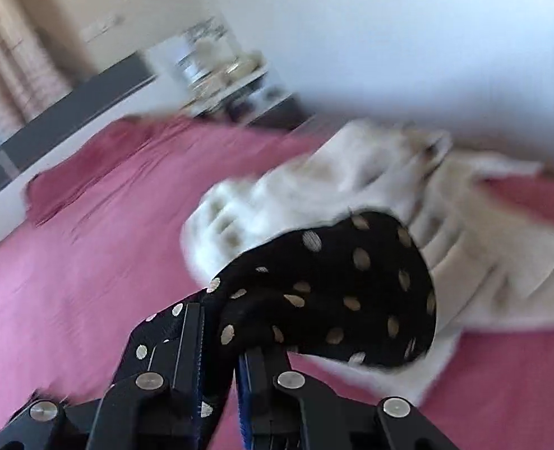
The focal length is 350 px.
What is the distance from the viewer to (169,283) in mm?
548

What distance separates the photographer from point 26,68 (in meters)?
1.169

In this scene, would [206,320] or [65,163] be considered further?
[65,163]

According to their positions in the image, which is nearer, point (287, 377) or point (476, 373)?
point (287, 377)

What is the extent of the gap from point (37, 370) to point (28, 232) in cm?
96.2

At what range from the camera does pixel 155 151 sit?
46.75 inches

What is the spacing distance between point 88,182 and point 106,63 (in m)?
0.672

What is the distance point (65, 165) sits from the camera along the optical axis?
4.127 ft

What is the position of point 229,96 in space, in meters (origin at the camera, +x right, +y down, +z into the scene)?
(-0.212, -0.617, 1.559)

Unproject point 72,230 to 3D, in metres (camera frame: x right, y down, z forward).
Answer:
(-0.641, 0.018, 0.948)

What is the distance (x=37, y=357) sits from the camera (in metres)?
0.505

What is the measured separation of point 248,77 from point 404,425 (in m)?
1.694

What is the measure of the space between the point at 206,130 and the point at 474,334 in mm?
1056

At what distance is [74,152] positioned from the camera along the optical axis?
4.586 ft

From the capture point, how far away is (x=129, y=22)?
1.399 m

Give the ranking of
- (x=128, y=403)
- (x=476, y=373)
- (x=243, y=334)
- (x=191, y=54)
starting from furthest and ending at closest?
(x=191, y=54)
(x=476, y=373)
(x=243, y=334)
(x=128, y=403)

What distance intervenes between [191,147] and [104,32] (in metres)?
0.943

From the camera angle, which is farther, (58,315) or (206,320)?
(58,315)

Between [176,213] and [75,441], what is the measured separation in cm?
70.7

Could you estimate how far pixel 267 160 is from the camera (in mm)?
763

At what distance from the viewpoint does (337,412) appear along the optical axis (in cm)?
6.5

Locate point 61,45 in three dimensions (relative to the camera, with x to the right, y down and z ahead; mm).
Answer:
(-1007, -899, 1261)

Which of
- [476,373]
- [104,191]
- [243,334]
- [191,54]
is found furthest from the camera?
[191,54]
